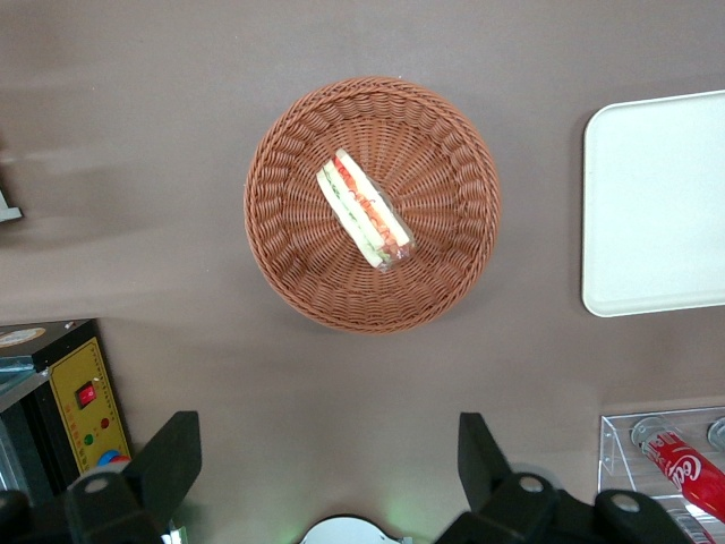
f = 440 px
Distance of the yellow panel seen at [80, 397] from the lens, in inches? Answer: About 21.8 inches
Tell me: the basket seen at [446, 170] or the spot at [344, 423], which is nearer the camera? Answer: The basket seen at [446, 170]
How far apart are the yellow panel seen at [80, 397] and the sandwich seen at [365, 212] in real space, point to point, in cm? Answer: About 43.3 centimetres
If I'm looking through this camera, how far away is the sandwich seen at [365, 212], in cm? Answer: About 46.1 centimetres
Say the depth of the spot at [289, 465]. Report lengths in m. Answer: About 0.665 metres
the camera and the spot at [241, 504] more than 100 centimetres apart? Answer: No
